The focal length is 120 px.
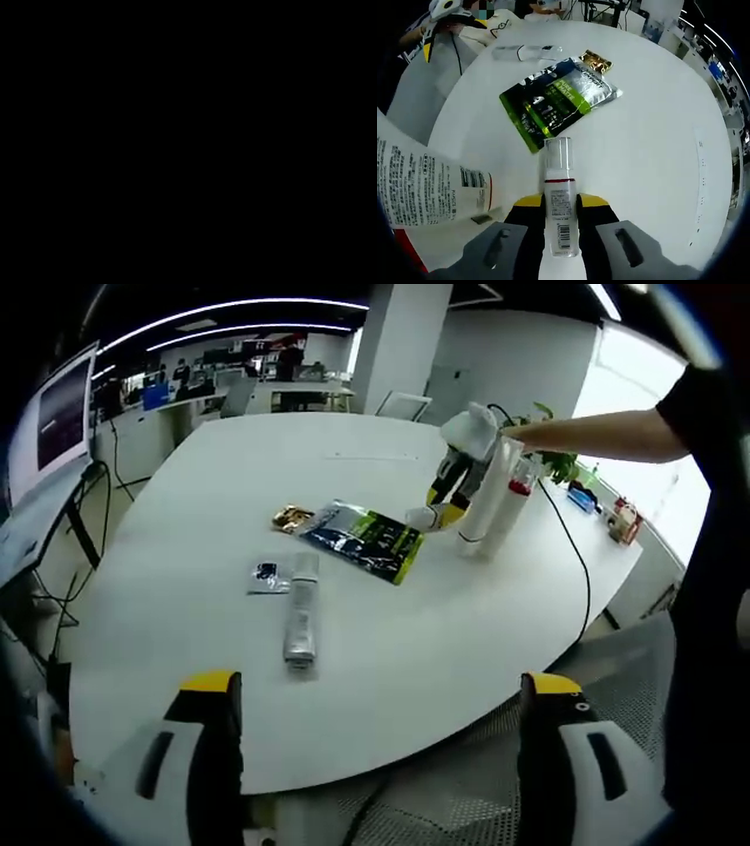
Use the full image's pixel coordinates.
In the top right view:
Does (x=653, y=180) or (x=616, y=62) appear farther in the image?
(x=616, y=62)

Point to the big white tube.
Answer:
[432, 184]

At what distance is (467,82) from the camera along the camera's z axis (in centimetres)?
19.7

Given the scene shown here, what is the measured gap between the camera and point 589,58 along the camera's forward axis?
20.0 centimetres

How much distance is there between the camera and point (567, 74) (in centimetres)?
18.1

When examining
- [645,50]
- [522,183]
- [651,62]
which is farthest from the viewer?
[645,50]

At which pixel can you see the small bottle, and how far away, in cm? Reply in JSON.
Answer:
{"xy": [559, 215], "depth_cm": 9.2}

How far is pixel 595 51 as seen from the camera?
8.63 inches

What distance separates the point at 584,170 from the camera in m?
0.135

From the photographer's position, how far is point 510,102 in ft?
0.547

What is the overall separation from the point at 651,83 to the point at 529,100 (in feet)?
0.801

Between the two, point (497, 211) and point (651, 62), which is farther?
point (651, 62)

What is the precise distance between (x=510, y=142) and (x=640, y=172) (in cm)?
17.1

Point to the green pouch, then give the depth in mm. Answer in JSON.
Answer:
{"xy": [558, 99], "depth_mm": 163}

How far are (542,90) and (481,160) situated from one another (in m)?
0.132

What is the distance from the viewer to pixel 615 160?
0.452ft

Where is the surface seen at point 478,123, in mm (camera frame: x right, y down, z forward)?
(-128, -27, 159)

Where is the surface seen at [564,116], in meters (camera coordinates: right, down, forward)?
(0.003, -0.030, 0.154)

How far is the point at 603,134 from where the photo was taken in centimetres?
14.9

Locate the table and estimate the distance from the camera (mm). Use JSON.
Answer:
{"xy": [650, 145], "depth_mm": 143}

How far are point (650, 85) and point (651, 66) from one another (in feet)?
0.338
